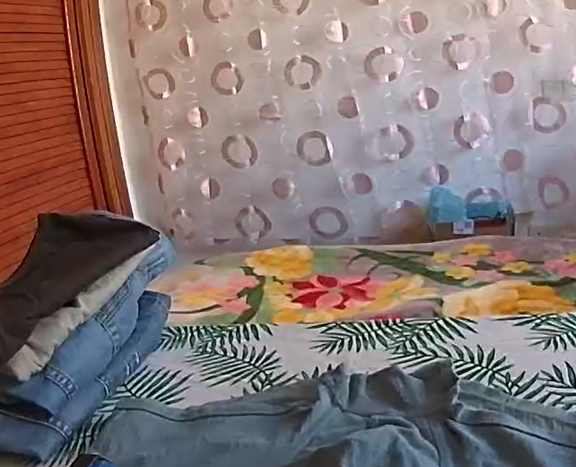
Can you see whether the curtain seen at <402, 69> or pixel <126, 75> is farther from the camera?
pixel <126, 75>
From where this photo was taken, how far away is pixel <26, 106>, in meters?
around 1.217 meters
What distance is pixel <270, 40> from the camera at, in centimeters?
around 208.8 centimeters
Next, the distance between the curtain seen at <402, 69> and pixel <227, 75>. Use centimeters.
around 67.2 centimeters
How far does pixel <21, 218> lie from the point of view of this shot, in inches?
around 46.6 inches
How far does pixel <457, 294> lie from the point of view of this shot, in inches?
around 38.5 inches
